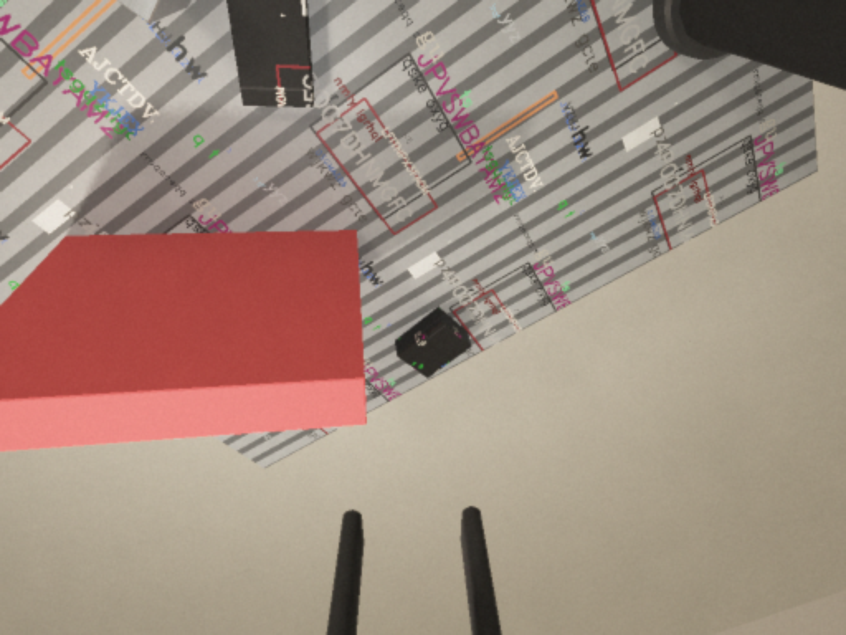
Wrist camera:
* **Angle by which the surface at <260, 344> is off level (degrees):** 90 deg
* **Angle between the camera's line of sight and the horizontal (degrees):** 51 deg
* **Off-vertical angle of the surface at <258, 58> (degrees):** 90 deg
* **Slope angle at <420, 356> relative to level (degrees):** 0 deg
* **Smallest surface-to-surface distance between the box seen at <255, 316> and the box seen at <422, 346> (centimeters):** 9 centimeters
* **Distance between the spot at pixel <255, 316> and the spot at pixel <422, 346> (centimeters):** 20 centimeters
